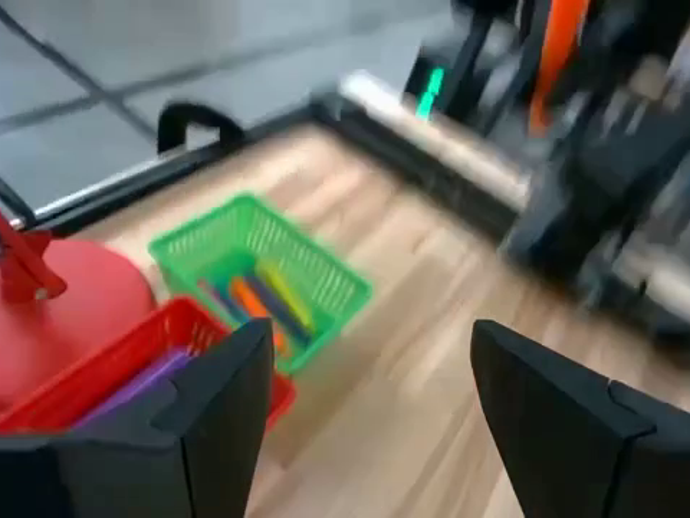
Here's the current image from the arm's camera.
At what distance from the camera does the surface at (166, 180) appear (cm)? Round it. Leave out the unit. 47
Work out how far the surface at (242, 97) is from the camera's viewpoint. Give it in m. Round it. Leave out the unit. 2.24
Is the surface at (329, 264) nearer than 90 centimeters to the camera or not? yes
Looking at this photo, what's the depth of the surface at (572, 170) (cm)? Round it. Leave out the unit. 49
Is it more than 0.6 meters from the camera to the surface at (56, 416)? no
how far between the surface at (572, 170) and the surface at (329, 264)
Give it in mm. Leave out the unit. 285
